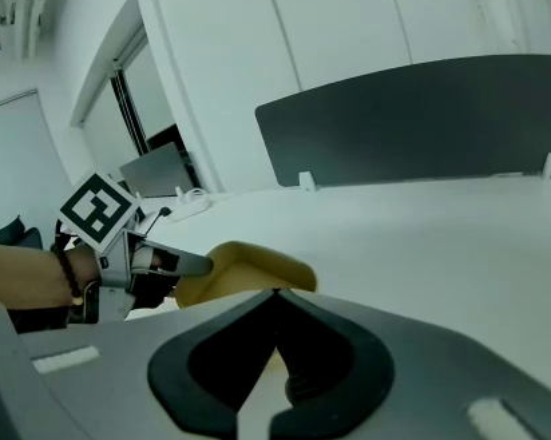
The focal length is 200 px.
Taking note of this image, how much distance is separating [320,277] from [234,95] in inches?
24.30

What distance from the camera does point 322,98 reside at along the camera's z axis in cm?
38.2

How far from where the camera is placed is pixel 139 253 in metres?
0.193

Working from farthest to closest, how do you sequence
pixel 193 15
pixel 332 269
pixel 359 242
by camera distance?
pixel 193 15
pixel 359 242
pixel 332 269

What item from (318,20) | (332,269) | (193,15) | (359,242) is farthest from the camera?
(193,15)

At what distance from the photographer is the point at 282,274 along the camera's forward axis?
25.9 centimetres

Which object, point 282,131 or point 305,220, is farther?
point 282,131

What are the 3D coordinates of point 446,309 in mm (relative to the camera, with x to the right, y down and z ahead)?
(191, 108, 185)

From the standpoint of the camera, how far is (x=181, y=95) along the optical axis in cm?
66.4

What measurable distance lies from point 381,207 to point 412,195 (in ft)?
0.253

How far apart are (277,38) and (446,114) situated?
1.547 feet

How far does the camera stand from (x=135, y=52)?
2.825ft

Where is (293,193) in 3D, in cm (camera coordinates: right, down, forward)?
(5.1, -7.5, 56.6)

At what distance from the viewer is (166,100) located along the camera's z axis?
969 mm

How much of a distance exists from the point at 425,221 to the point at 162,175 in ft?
3.375

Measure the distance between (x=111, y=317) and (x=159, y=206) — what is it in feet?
2.733

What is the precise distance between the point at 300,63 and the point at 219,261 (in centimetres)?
53.6

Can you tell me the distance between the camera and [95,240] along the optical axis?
148mm

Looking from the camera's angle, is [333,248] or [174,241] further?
[174,241]

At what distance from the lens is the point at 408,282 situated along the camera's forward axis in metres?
0.234

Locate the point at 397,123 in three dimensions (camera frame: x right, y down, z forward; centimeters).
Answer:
(25.3, -19.1, 34.6)

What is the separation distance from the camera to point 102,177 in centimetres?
16.1

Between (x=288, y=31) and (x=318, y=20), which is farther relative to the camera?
(x=288, y=31)
